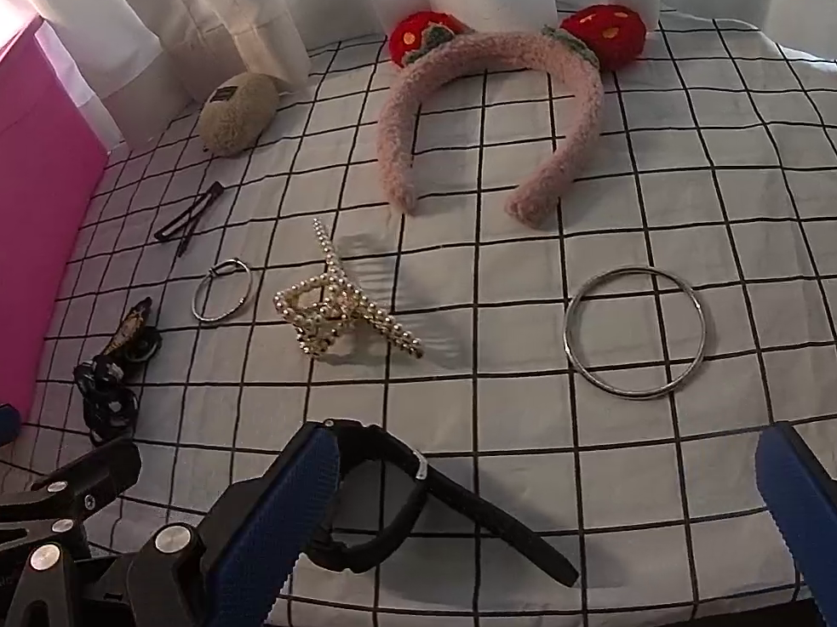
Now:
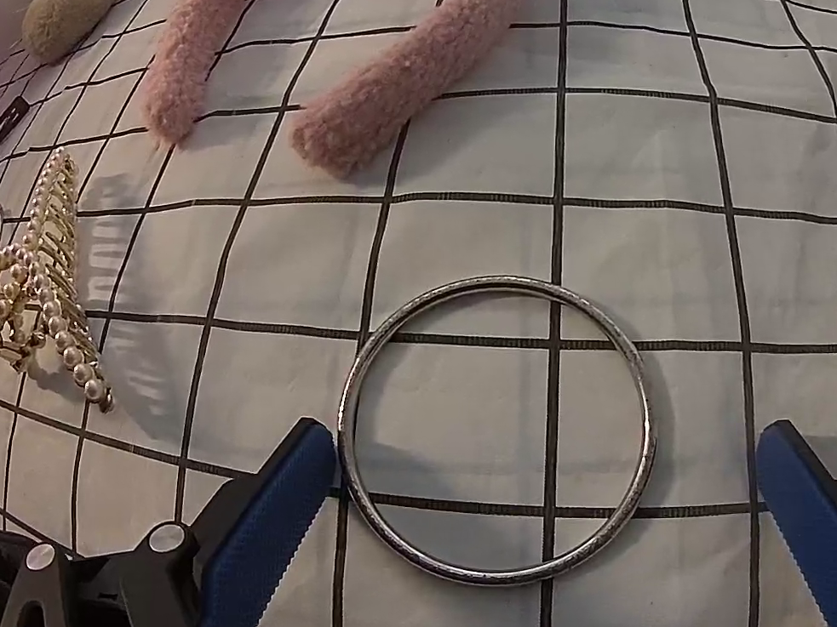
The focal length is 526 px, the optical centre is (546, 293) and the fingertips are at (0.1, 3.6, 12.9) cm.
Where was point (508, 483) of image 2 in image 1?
[647, 353]
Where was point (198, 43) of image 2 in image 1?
[406, 150]
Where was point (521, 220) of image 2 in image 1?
[630, 240]
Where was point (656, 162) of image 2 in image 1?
[689, 204]
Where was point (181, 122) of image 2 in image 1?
[413, 201]
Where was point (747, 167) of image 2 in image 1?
[734, 199]
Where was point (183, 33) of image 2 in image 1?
[398, 145]
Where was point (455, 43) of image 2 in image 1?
[581, 153]
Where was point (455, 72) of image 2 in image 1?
[580, 167]
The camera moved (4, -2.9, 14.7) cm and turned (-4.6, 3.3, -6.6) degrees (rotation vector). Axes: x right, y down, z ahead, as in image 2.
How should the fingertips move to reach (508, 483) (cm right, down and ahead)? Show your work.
Same point in image 1: (647, 353)
Lens distortion: small
Without the rotation = (647, 353) rotated by (4.6, -3.3, 6.6) degrees = (610, 320)
Shift in y = 320 − 483 = -163 px
Pixels from centre = 320 − 293 = 27 px
Depth = (focal length × move down − pixels from centre × move ahead) / shift = (526 × (-2.9) − 27 × 14.7) / (-163) = (-1525.4 − 396.9) / (-163) = -1922.3 / (-163) = 11.8 cm
Right of the camera ≈ -0.9 cm
Down from the camera ≈ 4.5 cm
From the fingertips = (right, down, depth) − fingertips = (-0.9, 4.5, 11.8) − (0.1, 3.6, 12.9) = (-1.0, 0.9, -1.1) cm
Between the fingers? yes
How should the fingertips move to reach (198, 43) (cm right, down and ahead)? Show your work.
Same point in image 1: (406, 150)
Lens distortion: too large to triangulate
Depth by eye ≈ 15.2 cm
Right of the camera ≈ -13.4 cm
Down from the camera ≈ -9.6 cm
From the fingertips = (right, down, depth) − fingertips = (-13.4, -9.6, 15.2) − (0.1, 3.6, 12.9) = (-13.5, -13.2, 2.3) cm
Between the fingers? no
